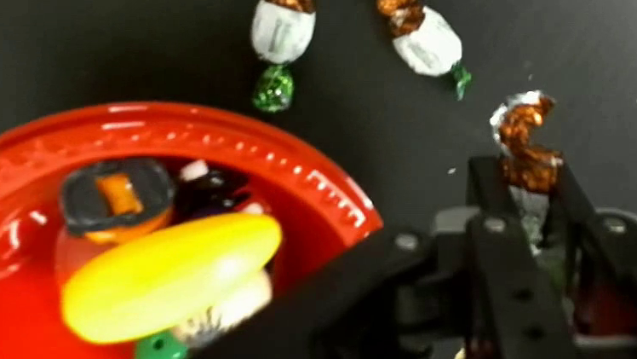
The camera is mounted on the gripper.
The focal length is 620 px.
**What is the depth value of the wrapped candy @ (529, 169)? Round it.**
0.15m

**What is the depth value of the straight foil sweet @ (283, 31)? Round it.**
0.23m

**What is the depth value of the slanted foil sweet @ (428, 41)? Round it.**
0.22m

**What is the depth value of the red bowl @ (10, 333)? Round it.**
0.26m

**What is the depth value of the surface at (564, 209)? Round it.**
0.13m

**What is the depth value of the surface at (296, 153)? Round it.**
0.21m

